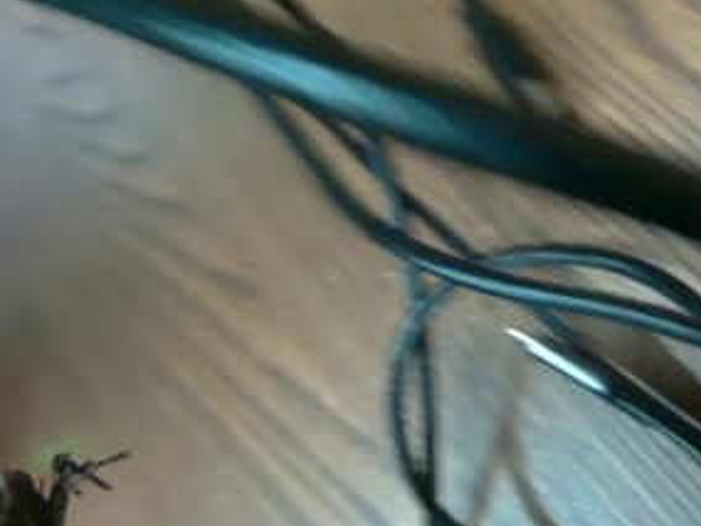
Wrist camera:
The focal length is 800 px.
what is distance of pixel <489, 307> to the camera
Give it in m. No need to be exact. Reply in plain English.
From the lens, pixel <489, 307> is about 0.24 m away.
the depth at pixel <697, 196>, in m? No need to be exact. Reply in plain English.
Looking through the camera, pixel <697, 196> is about 0.19 m away.
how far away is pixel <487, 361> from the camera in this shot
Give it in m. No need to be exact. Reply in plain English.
The estimated depth of pixel <487, 361> from the camera is 0.24 m.
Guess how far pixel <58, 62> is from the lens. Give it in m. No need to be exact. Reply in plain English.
Pixel <58, 62> appears at a camera distance of 0.38 m.
